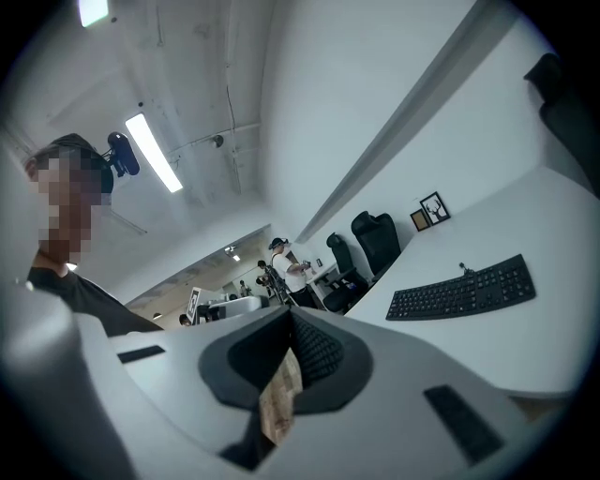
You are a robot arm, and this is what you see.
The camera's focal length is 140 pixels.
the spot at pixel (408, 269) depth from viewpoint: 2.0 ft
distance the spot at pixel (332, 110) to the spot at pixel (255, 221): 8.3 ft
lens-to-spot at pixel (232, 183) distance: 9.0 ft
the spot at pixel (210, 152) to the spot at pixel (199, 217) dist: 4.7 ft
